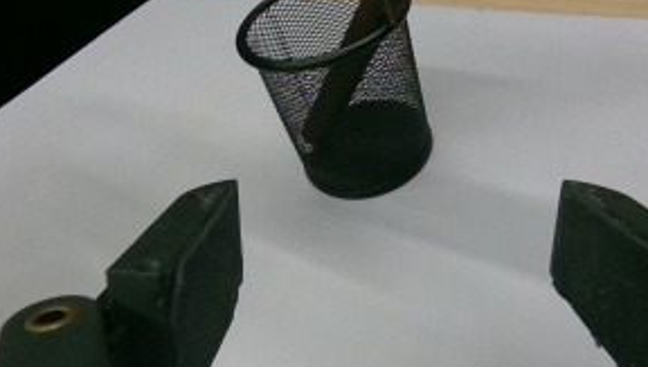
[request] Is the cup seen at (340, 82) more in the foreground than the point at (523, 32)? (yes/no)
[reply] yes
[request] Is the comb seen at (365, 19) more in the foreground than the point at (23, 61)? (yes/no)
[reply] yes
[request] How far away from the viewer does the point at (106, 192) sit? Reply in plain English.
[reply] The distance from the camera to the point at (106, 192) is 36.2cm.
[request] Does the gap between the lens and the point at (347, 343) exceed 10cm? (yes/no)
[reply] yes
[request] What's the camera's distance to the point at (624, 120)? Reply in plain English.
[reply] The point at (624, 120) sits 26.3cm from the camera.
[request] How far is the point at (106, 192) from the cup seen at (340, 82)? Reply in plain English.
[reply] The real-world distance between the point at (106, 192) and the cup seen at (340, 82) is approximately 22.0cm.
